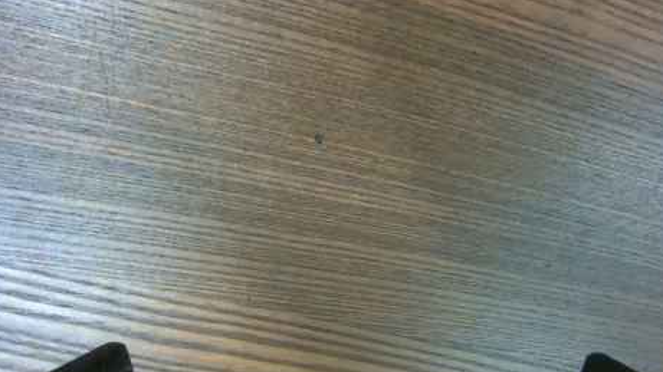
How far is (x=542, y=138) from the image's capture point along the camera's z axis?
0.540ft

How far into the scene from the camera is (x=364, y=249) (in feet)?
0.563

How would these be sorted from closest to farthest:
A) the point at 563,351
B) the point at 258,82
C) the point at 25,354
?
the point at 258,82 → the point at 25,354 → the point at 563,351

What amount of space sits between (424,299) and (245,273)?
0.070 m

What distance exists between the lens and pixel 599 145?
0.549 ft

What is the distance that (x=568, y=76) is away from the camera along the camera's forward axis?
159 millimetres

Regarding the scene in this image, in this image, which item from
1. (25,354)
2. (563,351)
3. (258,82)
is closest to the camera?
(258,82)

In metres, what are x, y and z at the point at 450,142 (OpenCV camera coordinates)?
(0.042, -0.015, 0.162)

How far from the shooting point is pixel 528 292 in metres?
0.184

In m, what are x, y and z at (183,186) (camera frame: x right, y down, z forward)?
(-0.049, 0.000, 0.159)

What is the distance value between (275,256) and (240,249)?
1.2 cm

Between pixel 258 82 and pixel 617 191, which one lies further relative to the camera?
pixel 617 191

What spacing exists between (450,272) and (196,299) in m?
0.096

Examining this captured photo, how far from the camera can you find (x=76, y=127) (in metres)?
0.151

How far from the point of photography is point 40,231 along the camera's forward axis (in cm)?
16.0

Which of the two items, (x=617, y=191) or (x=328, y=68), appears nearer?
(x=328, y=68)

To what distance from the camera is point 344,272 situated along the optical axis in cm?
17.4

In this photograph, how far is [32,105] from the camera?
0.148 m

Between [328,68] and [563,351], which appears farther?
[563,351]

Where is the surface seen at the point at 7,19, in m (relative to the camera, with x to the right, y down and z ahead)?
(-0.092, -0.047, 0.141)

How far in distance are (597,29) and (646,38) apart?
0.019 m

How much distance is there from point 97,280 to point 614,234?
0.197m

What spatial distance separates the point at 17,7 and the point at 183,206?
0.073 meters
